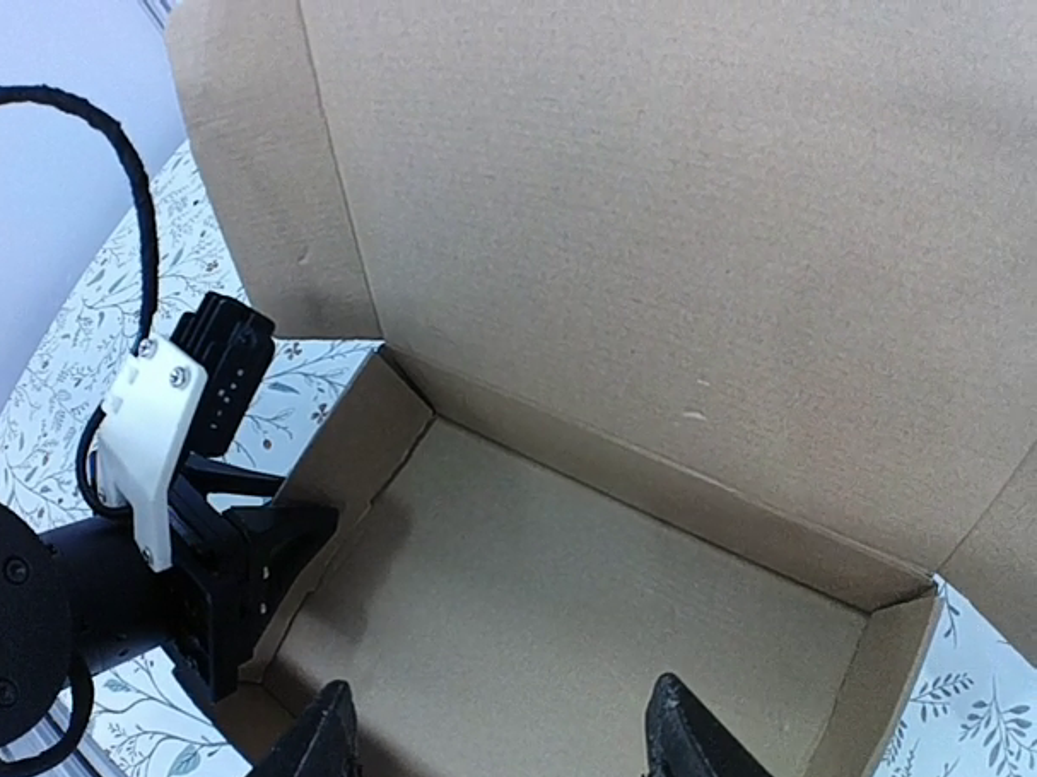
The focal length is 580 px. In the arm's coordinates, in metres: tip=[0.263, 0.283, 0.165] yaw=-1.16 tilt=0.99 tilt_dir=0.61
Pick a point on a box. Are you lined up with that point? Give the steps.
Box: pixel (685, 268)
Going straight down, the gripper lands at: (609, 706)
Offset right in the image ≈ 0.051 m
Offset up in the image ≈ 0.109 m
Image right, in the arm's axes = (cos(yaw), sin(yaw)) = (cos(-1.16), sin(-1.16)) = (0.399, -0.917)
Image up, in the arm's axes = (-sin(yaw), cos(yaw)) = (0.917, 0.399)
Move = offset right × image right + offset up × image up = 0.051 × (0.399, -0.917) + 0.109 × (0.917, 0.399) = (0.120, -0.003) m
New position = tip + move = (0.263, 0.283) + (0.120, -0.003) = (0.383, 0.280) m
Distance to move = √(0.120² + (-0.003)²) = 0.120 m
Lined up (within 0.02 m)? 0.120 ≥ 0.02, so no
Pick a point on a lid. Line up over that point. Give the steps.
Lid: pixel (726, 234)
Going straight down, the gripper lands at: (609, 706)
Offset right in the image ≈ 0.062 m
Offset up in the image ≈ 0.106 m
Image right, in the arm's axes = (cos(yaw), sin(yaw)) = (cos(-1.16), sin(-1.16)) = (0.399, -0.917)
Image up, in the arm's axes = (-sin(yaw), cos(yaw)) = (0.917, 0.399)
Move = offset right × image right + offset up × image up = 0.062 × (0.399, -0.917) + 0.106 × (0.917, 0.399) = (0.122, -0.015) m
New position = tip + move = (0.263, 0.283) + (0.122, -0.015) = (0.385, 0.268) m
Distance to move = √(0.122² + (-0.015)²) = 0.123 m
Already lined up (within 0.02 m)? 0.123 ≥ 0.02, so no
